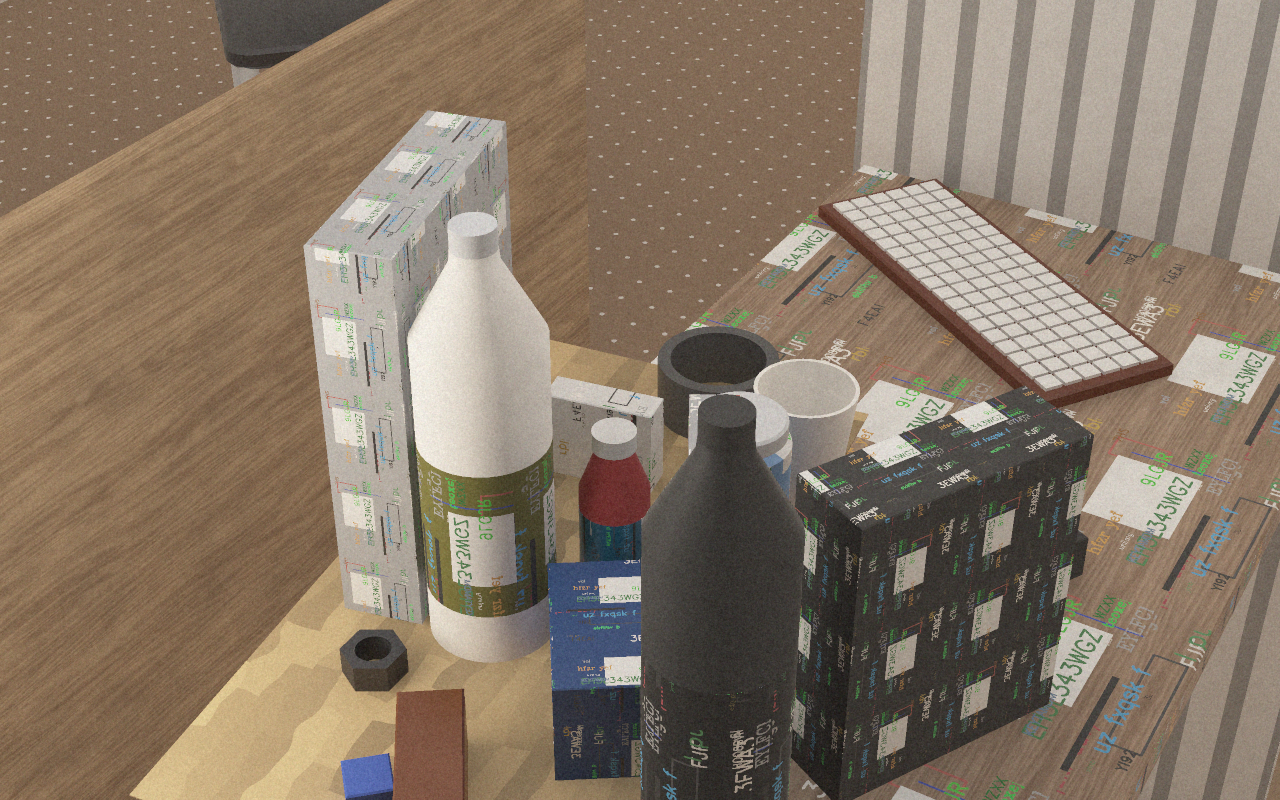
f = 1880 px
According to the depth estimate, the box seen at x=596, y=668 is one hundred fifteen centimetres from the camera.
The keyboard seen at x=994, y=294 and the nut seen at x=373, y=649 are sixty-six centimetres apart.
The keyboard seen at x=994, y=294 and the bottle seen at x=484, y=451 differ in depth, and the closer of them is the bottle.
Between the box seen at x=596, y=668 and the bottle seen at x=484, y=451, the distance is fifteen centimetres.
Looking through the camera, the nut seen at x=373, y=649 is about one hundred twenty-six centimetres away.
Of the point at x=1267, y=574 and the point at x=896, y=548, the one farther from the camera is the point at x=1267, y=574.
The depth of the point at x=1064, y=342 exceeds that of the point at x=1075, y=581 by twenty-three centimetres.
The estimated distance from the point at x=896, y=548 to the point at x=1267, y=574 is ninety-three centimetres.
